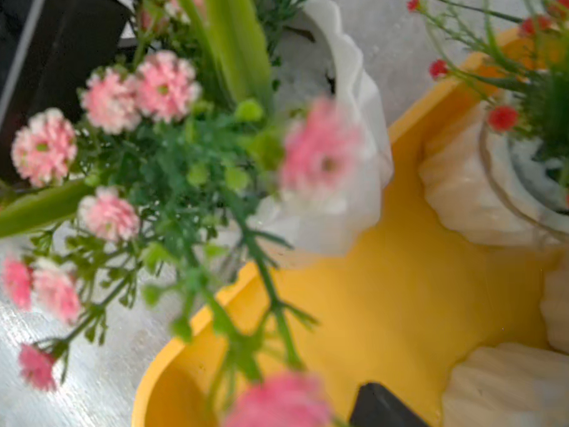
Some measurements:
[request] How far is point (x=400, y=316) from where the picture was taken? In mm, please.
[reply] 334 mm
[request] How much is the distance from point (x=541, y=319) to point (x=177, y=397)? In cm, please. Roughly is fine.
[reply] 25 cm
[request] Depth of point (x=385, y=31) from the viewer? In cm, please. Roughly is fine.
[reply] 36 cm
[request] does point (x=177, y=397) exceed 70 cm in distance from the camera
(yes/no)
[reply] no
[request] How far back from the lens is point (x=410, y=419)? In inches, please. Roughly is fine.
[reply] 4 in
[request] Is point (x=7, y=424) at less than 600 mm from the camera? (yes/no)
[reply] yes
